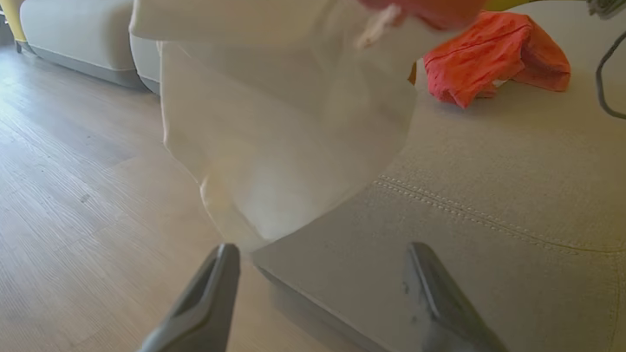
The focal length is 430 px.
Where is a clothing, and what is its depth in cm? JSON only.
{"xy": [504, 49], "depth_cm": 47.4}
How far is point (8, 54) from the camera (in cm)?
244.3
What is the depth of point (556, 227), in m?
0.368
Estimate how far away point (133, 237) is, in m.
0.957
